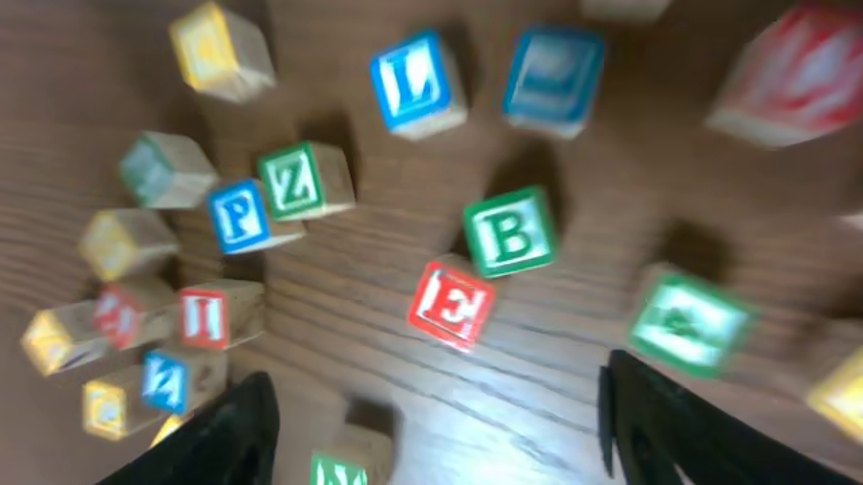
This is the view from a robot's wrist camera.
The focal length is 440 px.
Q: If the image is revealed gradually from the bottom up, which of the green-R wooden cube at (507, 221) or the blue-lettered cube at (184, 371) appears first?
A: the blue-lettered cube
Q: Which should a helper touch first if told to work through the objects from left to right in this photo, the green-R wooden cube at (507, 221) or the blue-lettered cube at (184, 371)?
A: the blue-lettered cube
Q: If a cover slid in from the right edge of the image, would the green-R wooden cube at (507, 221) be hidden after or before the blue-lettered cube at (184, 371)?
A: before
